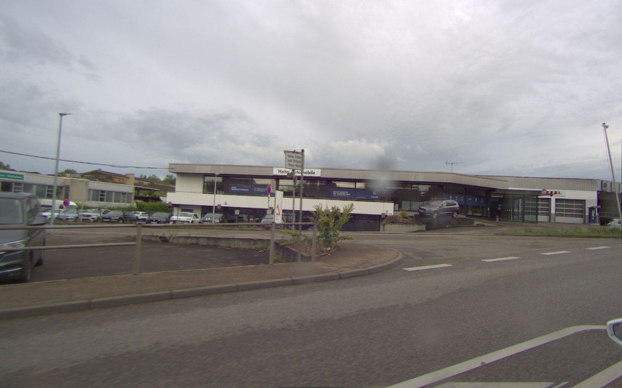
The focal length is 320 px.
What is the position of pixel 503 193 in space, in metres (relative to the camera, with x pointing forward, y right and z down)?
(39.87, 23.77, -0.37)

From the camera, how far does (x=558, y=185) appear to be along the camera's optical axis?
4135 centimetres

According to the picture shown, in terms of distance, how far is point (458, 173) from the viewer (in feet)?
108

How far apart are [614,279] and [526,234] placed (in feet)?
35.2

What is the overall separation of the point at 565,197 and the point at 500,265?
44127 millimetres

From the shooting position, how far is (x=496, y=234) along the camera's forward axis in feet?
52.5

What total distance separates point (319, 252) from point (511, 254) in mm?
5622

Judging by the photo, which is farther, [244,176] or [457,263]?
[244,176]

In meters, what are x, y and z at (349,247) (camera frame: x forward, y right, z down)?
(9.40, 1.06, 1.45)

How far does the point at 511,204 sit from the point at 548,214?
4.73 meters

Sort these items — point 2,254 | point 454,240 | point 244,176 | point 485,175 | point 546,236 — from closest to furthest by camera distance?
1. point 2,254
2. point 454,240
3. point 546,236
4. point 485,175
5. point 244,176

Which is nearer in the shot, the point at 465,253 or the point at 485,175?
the point at 465,253

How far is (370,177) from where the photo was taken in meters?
34.1

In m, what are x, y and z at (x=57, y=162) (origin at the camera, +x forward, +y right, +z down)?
(16.54, -13.28, -1.69)

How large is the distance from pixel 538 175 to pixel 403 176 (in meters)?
21.6

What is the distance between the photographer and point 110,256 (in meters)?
10.2

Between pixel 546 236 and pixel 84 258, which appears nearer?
pixel 84 258

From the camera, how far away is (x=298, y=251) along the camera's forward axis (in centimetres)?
774

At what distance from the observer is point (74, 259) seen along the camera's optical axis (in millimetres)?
9676

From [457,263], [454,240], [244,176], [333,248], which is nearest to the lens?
[457,263]

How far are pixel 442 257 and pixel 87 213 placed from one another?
32888 millimetres

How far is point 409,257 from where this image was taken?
8.37 m

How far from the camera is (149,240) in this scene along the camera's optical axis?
13.5m
